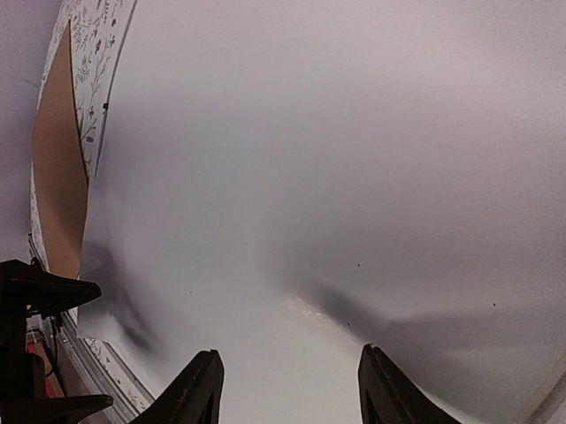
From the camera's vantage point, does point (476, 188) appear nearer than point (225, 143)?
Yes

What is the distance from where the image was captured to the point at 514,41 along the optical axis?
7.0 cm

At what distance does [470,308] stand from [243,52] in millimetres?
149

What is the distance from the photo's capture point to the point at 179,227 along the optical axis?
0.169 metres

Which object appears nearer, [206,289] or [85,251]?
[206,289]

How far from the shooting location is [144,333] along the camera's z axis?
0.674ft

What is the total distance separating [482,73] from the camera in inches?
3.09

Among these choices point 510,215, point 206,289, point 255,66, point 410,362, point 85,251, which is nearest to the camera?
point 510,215

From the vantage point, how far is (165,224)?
17.7 cm

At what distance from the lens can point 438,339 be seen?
0.093 meters

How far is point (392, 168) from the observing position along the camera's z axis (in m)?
0.100

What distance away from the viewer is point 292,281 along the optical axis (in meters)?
0.125

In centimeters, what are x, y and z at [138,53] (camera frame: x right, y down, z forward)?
(-11.3, -12.2, 19.4)

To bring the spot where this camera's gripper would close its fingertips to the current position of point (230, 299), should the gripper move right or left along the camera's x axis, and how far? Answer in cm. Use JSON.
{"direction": "left", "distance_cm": 2.9}

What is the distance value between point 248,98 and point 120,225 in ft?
0.499

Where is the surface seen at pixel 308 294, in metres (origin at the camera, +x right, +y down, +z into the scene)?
(0.010, 0.035, 0.121)

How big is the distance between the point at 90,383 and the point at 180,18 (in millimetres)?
502

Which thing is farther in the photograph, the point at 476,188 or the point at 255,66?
the point at 255,66

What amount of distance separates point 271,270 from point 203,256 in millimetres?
45

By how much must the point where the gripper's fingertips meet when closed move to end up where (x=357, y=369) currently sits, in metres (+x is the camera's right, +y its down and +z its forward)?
(0.028, 0.013, 0.016)

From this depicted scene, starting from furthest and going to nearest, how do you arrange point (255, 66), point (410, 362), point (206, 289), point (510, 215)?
point (206, 289) > point (255, 66) > point (410, 362) > point (510, 215)

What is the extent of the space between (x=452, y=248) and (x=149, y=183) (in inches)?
7.02

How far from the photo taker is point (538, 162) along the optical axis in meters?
0.071

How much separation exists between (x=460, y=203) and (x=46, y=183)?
0.543 m

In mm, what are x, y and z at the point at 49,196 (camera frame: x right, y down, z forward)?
(-376, -22, 381)

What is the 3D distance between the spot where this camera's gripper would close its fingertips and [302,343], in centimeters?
3.1

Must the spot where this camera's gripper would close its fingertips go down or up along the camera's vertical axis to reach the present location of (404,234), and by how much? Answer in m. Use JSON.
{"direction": "up", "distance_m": 0.044}
